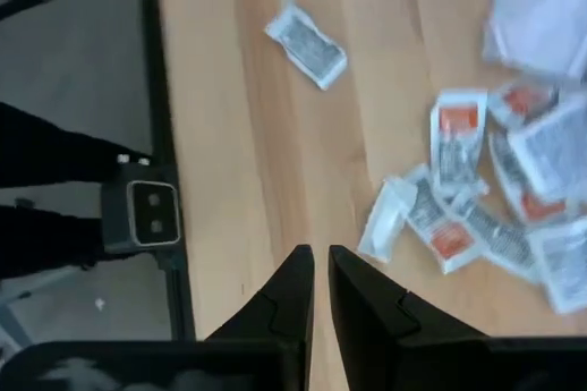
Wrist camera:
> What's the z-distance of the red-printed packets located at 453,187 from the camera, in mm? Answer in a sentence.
The range from the camera to the red-printed packets located at 453,187 is 223 millimeters.
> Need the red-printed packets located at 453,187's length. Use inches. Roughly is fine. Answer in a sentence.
The maximum extent of the red-printed packets located at 453,187 is roughly 3 inches.
